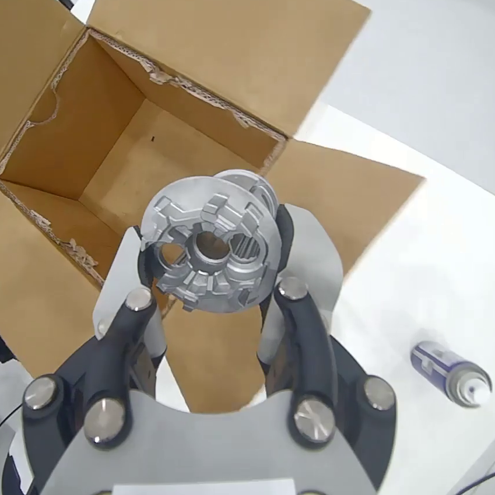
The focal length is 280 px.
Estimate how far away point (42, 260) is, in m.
0.31
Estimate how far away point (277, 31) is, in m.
0.25
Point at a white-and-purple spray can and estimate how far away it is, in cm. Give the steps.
Position in the image: (451, 375)
Opposite edges: (441, 390), (460, 356)
Span in the image = √((460 - 441)² + (390 - 356)²) = 39 px
Real span ≈ 4.0 cm
Depth = focal length · real span / span in the image = 280 · 4.0 / 39 = 28.7 cm
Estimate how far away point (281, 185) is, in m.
0.22
